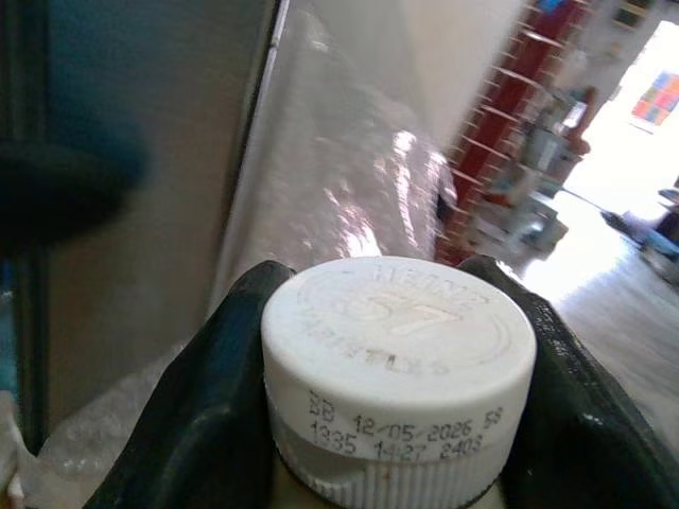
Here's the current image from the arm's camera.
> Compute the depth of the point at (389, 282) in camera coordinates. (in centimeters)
Approximately 7.3 centimeters
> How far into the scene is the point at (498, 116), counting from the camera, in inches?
Approximately 23.4 inches
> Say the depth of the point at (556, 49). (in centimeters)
Approximately 54.5 centimeters
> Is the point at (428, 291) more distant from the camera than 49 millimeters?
Yep
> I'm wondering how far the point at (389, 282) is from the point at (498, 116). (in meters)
Approximately 0.594 meters
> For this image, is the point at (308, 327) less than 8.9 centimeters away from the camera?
Yep
